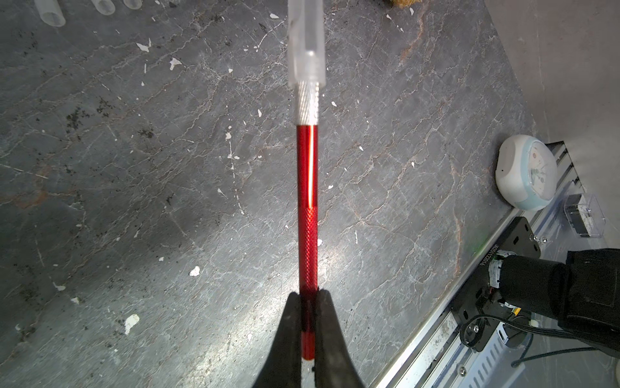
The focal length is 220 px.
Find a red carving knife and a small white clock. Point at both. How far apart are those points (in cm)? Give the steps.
Red carving knife: at (308, 215), depth ≈ 7.5 cm
Small white clock: at (527, 171), depth ≈ 30.7 cm
Gap in the image plane ≈ 31.0 cm
Depth gap = 30.7 - 7.5 = 23.2 cm
Straight-line distance = √(gap in the image plane² + depth gap²) = √(31.0² + 23.2²) = 38.7 cm
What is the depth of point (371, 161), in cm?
25.6
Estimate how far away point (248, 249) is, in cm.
19.8
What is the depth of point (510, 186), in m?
0.315
